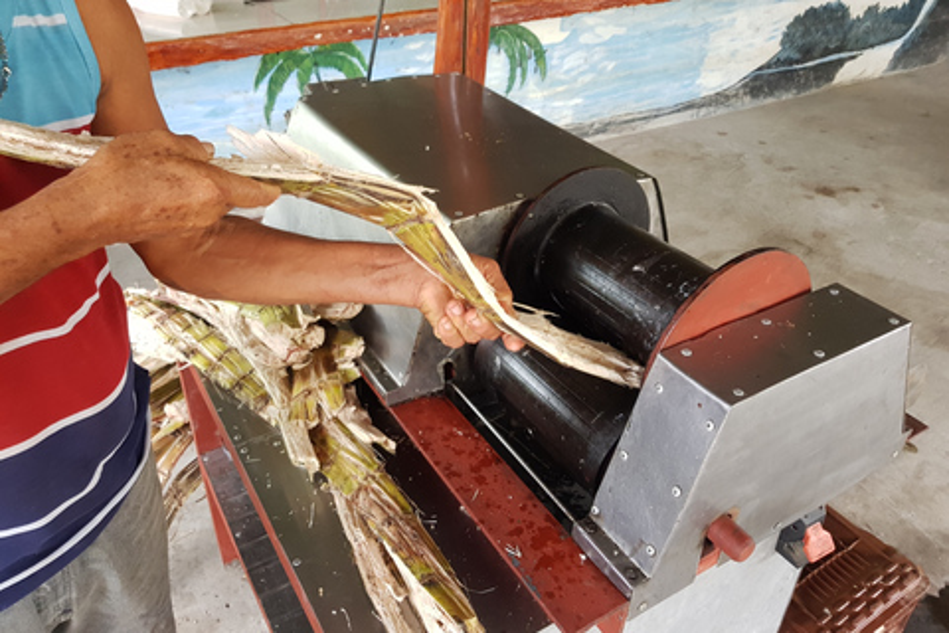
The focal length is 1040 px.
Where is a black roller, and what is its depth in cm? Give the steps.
Position in the image: (600, 262)
Opposite edges: (530, 206), (671, 317)
Apparent size = sqrt((671 - 530)^2 + (317 - 206)^2) = 179 px
Actual size: about 17.3 cm
Depth = focal length * actual size / apparent size = 1040 * 17.3 / 179 = 100.5 cm
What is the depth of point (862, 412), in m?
0.92
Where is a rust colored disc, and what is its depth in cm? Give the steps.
Position in the image: (736, 293)
Opposite edges: (647, 364), (799, 260)
Apparent size = sqrt((799 - 647)^2 + (364 - 260)^2) = 184 px
Actual size: about 15.8 cm
Depth = focal length * actual size / apparent size = 1040 * 15.8 / 184 = 89.3 cm
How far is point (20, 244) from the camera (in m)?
0.68
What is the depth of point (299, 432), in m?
1.13
